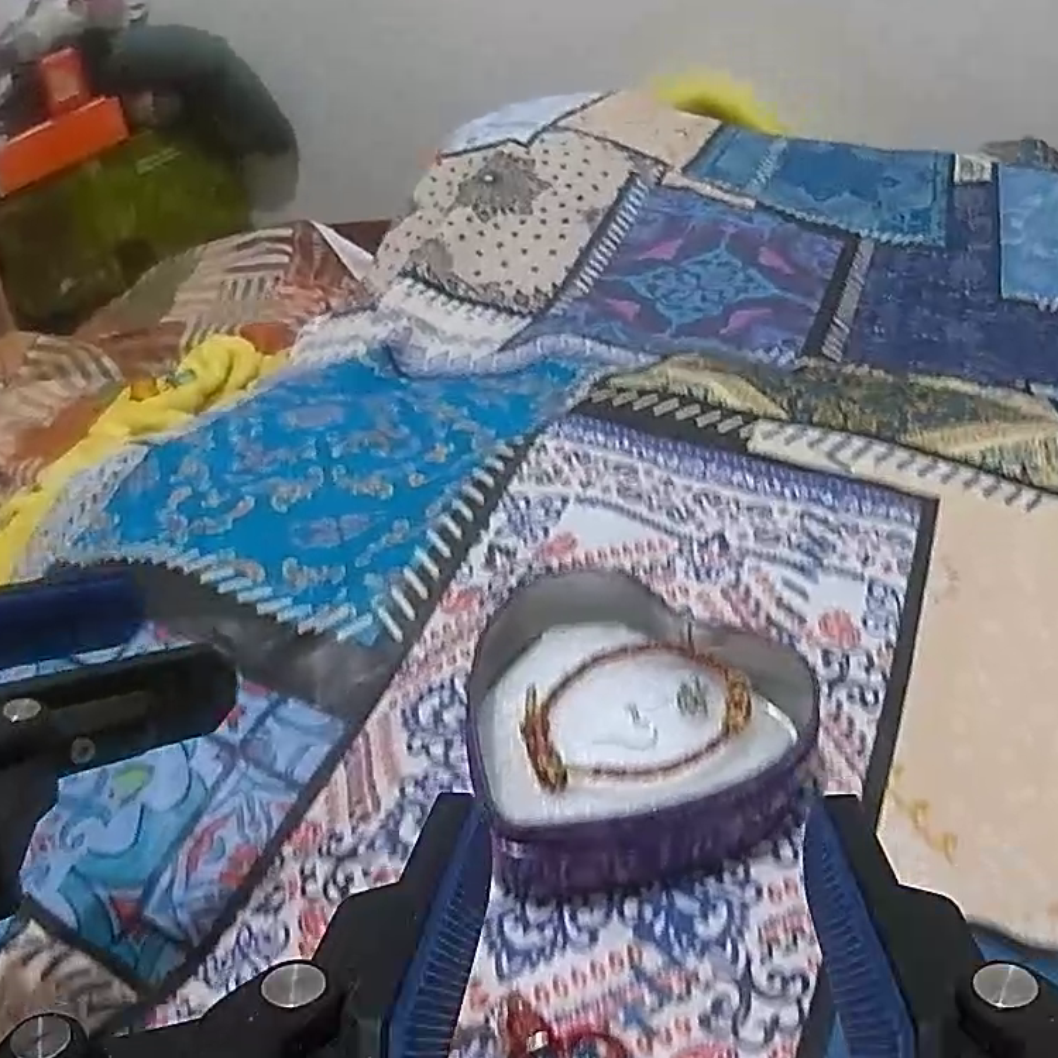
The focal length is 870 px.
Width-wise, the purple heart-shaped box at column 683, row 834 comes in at 95 millimetres.
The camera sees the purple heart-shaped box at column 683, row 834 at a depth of 215 millimetres.
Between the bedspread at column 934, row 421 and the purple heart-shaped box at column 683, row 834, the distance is 265 millimetres.
